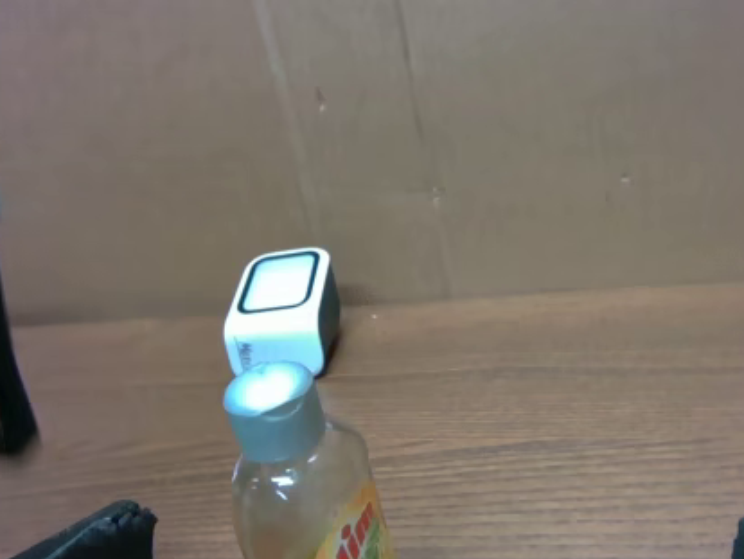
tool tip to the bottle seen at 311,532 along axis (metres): 0.083
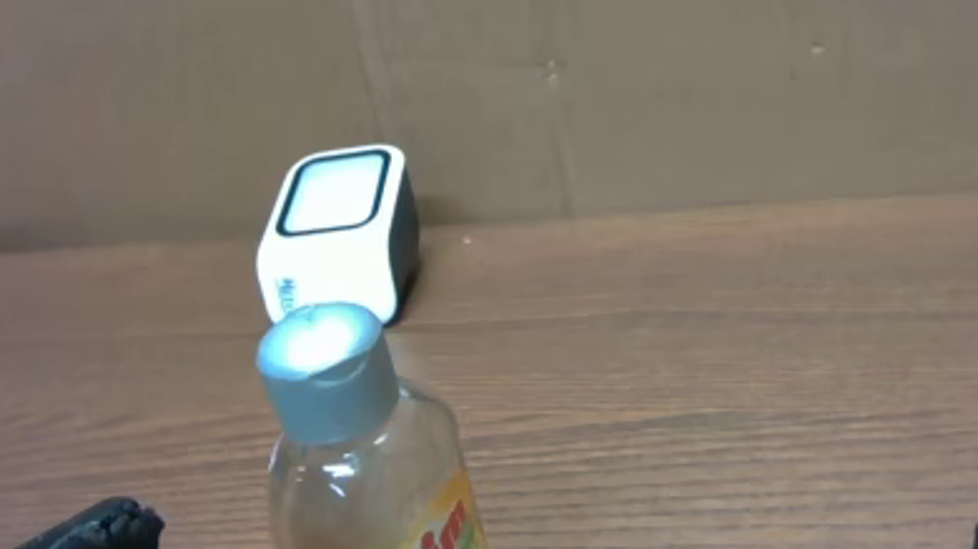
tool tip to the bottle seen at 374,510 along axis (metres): 0.086
